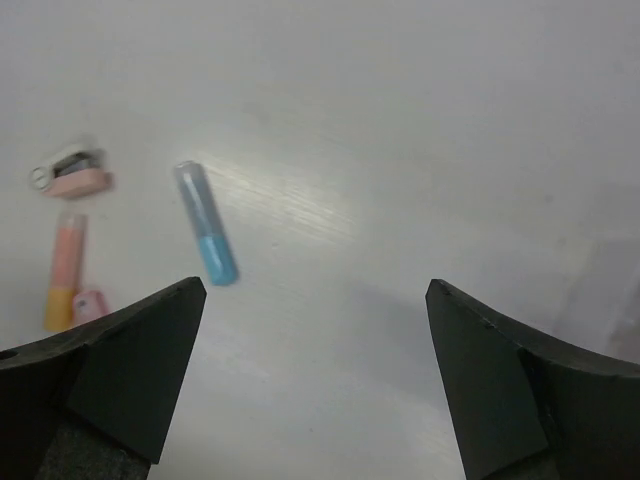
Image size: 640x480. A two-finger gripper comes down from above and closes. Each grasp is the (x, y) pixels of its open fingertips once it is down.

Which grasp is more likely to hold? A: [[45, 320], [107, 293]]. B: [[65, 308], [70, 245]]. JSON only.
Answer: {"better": "A", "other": "too_narrow"}

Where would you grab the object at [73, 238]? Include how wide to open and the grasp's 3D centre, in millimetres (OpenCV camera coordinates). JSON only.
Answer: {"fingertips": [[47, 274], [90, 260]], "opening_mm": 51, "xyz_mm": [-258, 30, 385]}

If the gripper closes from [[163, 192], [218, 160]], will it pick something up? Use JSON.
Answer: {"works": false, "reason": "slips"}

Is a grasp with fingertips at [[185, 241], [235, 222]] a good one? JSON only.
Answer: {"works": true}

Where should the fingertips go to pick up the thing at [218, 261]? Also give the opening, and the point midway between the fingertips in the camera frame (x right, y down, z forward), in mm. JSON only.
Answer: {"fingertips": [[185, 231], [227, 212]], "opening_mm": 46, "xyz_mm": [-113, -14, 362]}

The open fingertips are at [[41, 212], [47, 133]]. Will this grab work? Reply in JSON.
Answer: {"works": false, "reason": "slips"}

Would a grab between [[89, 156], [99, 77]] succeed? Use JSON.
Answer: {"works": false, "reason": "finger_hits_object"}

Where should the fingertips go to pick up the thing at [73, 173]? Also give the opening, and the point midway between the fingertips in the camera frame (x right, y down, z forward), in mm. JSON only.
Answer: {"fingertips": [[73, 210], [84, 136]], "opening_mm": 74, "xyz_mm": [-245, -63, 382]}

